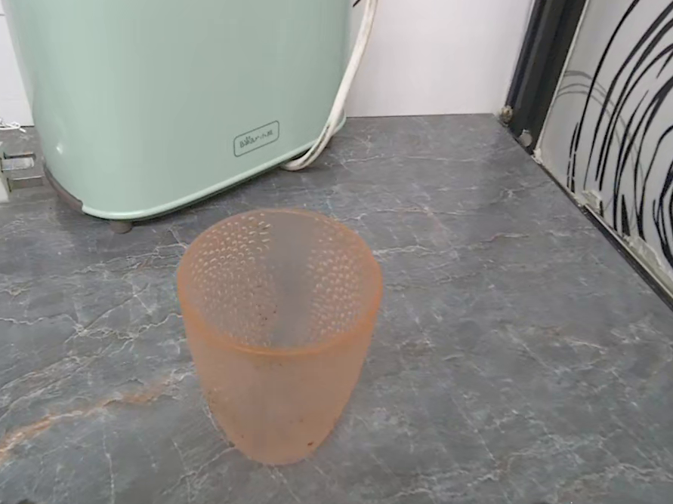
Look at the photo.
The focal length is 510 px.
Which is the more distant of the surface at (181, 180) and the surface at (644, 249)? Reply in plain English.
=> I'd go with the surface at (644, 249).
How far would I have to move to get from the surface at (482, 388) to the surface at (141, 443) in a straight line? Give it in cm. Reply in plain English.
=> Somewhere around 15.9cm.
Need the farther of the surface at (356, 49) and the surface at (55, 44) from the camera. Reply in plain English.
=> I think the surface at (356, 49).
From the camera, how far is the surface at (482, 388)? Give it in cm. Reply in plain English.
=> Looks like 25.6cm.
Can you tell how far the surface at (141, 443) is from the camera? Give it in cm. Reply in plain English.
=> Estimated at 21.3cm.
